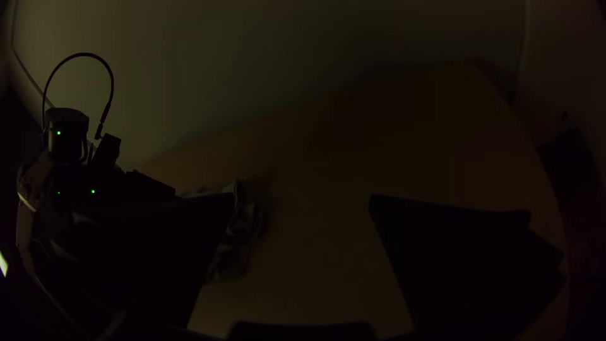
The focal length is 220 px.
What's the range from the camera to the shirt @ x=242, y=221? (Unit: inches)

13.6 inches

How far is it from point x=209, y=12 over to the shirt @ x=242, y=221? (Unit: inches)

16.5 inches

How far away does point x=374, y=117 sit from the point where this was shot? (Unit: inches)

15.5 inches

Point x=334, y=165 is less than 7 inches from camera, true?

no

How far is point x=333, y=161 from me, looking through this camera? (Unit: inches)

14.8 inches

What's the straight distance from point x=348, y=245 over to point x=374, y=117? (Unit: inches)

9.4 inches

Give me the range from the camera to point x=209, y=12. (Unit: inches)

14.4 inches

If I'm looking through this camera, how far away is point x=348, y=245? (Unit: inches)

10.8 inches

